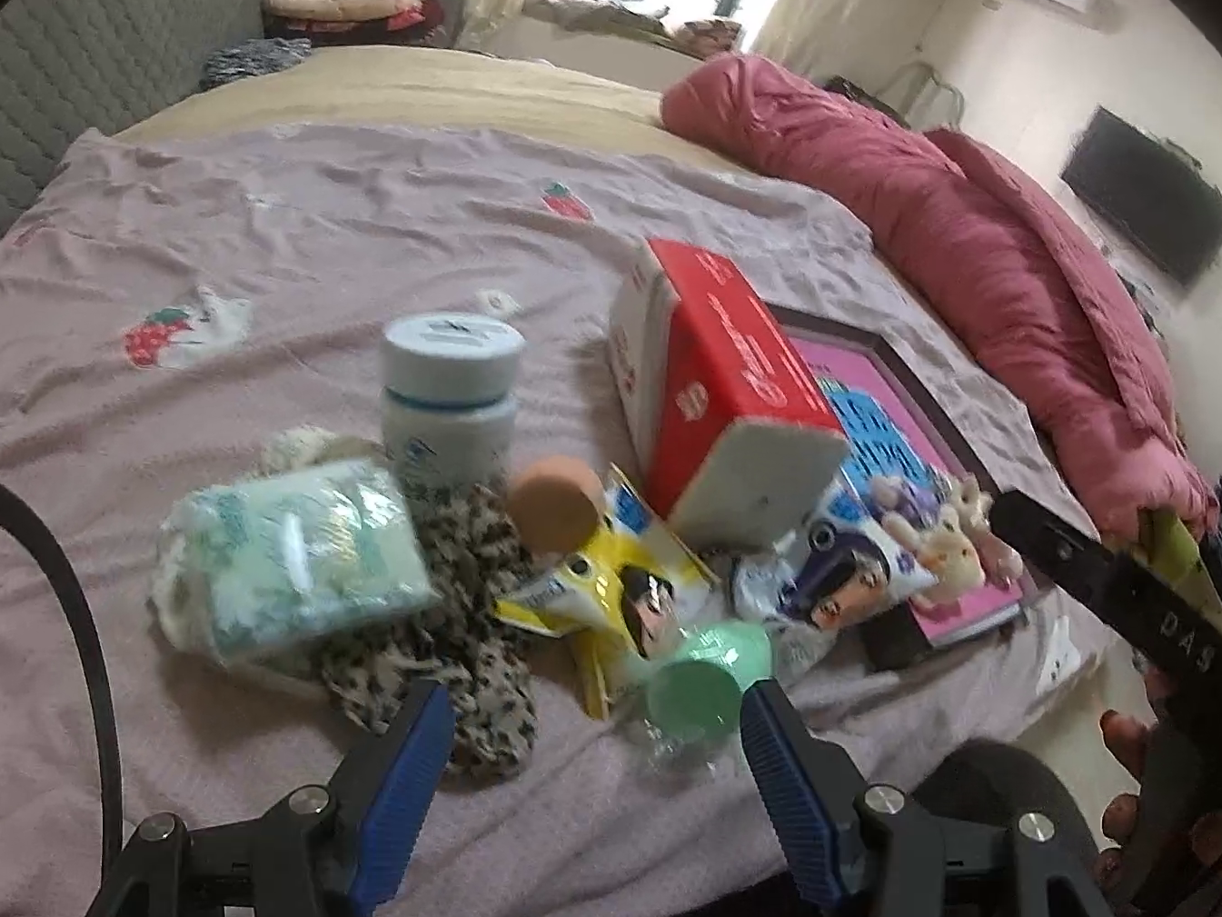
> Imagine looking back at the camera from the far side of the scene. Would the green tissue pack be on your left or right compared to the green cup?
[1] right [2] left
1
> Does the green tissue pack lie within pixel columns width / 2 to width?
[1] no [2] yes
1
> With left and right reversed by mistake, which of the white jar or the green cup would be picked as 'the one on the left'?
[1] the white jar [2] the green cup
2
